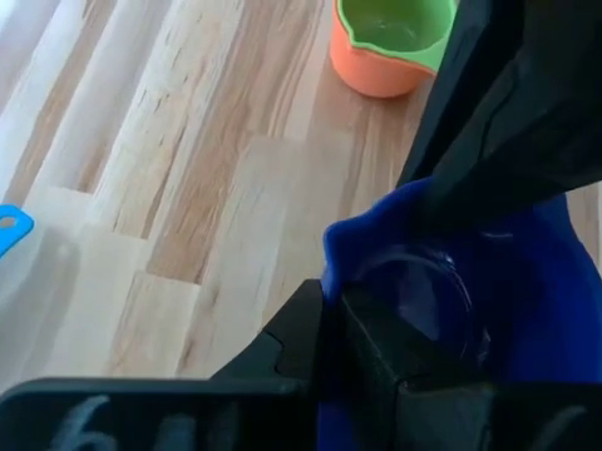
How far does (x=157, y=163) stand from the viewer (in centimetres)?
29.2

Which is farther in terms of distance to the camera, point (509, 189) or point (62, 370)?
point (62, 370)

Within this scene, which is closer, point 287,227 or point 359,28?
point 287,227

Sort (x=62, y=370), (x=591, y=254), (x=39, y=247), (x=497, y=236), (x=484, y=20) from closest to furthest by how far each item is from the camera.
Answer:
(x=484, y=20)
(x=497, y=236)
(x=62, y=370)
(x=39, y=247)
(x=591, y=254)

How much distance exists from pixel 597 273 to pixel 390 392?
8.4cm

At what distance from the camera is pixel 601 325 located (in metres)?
0.107

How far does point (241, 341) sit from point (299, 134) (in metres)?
0.154

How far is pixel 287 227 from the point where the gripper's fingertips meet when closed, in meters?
0.175

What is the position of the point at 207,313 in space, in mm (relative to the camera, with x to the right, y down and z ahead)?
(-60, 57, 261)

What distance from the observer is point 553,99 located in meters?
0.066

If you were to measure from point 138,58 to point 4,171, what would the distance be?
5.11 inches

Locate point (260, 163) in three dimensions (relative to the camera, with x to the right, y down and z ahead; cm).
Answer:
(-3.0, -4.5, 29.6)

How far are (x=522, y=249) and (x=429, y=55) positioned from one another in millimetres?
182

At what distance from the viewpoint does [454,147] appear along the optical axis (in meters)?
0.094

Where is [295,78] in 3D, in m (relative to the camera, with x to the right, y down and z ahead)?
(-0.005, -0.117, 0.322)

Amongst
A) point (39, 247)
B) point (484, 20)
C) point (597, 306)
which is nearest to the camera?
point (484, 20)

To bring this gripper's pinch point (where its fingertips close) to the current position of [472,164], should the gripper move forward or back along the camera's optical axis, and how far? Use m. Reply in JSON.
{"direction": "back", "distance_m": 0.023}

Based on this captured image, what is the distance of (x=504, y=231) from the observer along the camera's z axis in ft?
0.421

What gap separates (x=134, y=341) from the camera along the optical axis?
0.830 feet

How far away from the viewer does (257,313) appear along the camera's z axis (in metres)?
0.263

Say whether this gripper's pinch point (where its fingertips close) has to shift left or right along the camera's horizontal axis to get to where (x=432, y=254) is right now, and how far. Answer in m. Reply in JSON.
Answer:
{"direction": "right", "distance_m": 0.036}

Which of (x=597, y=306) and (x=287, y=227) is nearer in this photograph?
(x=597, y=306)

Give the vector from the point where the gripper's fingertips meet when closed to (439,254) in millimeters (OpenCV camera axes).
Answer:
(39, -10, 31)

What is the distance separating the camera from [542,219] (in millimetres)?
119

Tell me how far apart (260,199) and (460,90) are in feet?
0.674

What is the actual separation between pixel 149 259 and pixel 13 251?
0.299 feet

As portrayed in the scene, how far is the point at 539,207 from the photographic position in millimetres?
118
